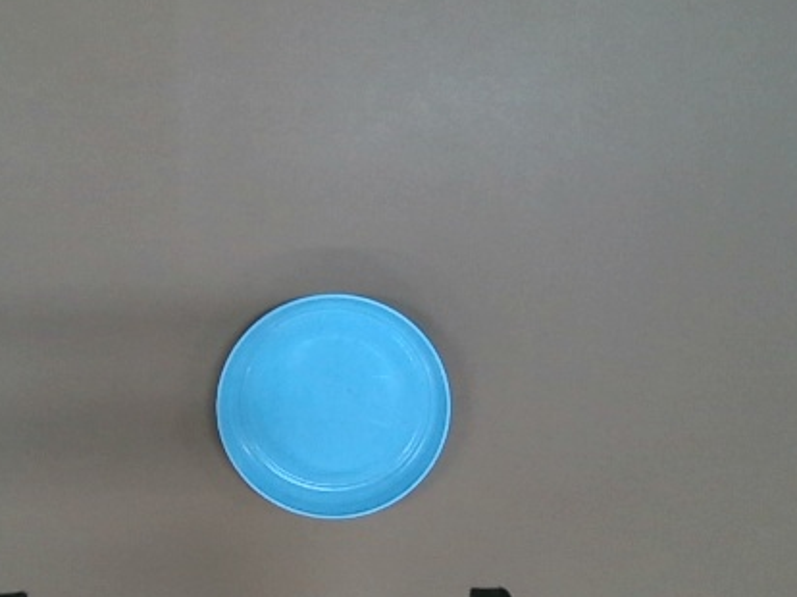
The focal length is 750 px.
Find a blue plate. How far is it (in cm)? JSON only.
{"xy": [335, 407], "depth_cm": 65.1}
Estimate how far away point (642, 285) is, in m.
0.629
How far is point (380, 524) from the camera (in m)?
0.675
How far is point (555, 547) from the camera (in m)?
0.675
